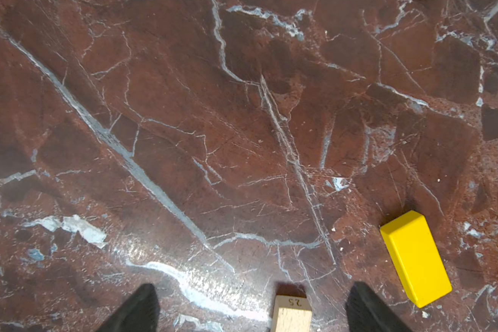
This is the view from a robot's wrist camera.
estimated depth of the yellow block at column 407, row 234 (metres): 0.181
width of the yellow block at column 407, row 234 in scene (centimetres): 3.2
